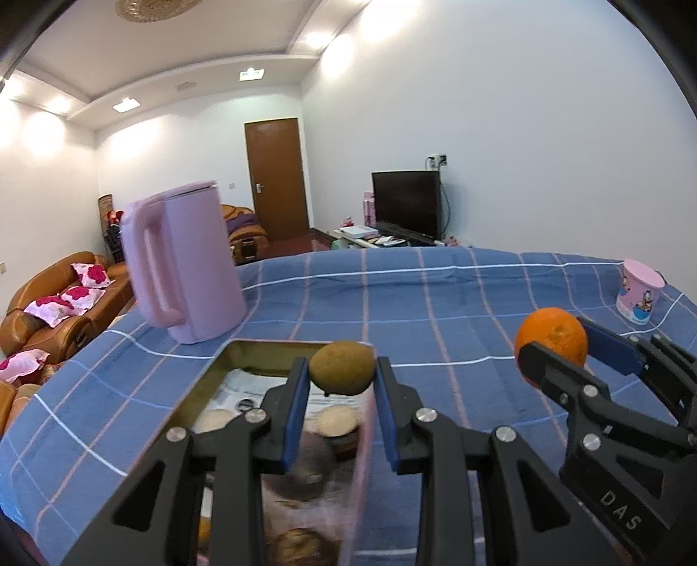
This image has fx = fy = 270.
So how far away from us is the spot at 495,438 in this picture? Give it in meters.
0.062 meters
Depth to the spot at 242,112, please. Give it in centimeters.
325.5 centimeters
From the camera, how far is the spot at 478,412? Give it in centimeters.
19.4 centimeters
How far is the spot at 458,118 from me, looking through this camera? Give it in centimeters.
122.2 centimeters
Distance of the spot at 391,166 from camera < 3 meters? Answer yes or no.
yes
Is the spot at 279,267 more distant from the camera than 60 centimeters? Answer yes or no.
no
